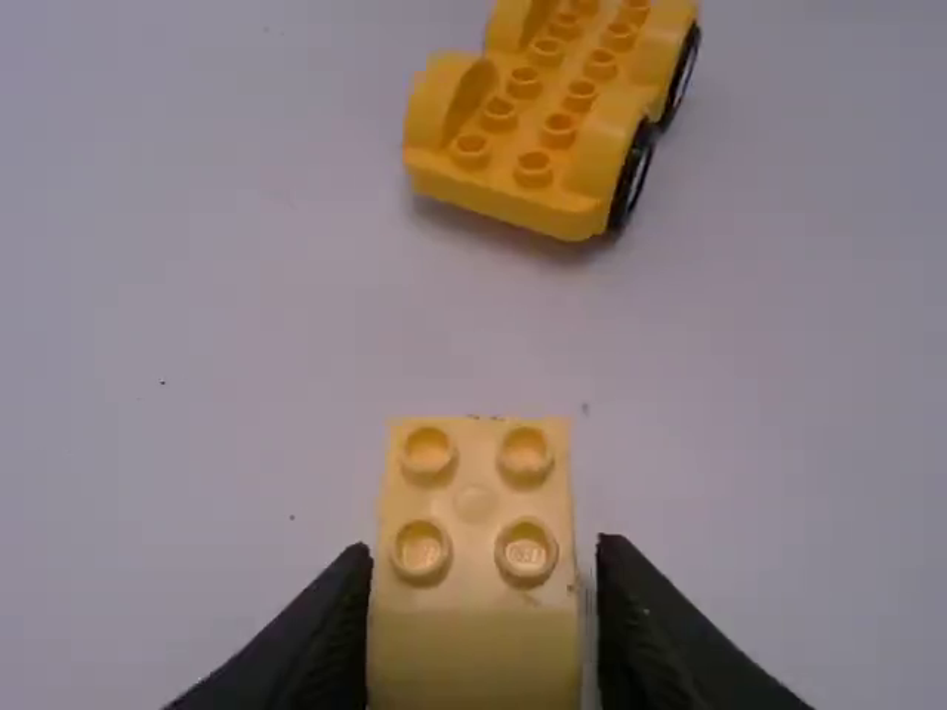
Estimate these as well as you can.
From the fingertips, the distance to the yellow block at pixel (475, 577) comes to 10 mm.
